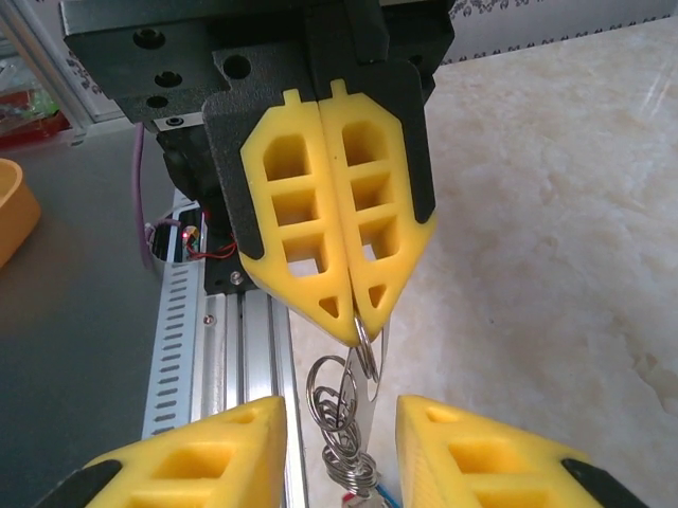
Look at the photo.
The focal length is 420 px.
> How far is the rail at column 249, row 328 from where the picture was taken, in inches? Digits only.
15.3
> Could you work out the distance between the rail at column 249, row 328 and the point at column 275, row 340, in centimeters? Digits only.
3.0
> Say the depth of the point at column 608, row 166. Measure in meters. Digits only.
0.456
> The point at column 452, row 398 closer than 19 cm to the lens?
no
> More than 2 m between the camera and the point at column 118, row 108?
no
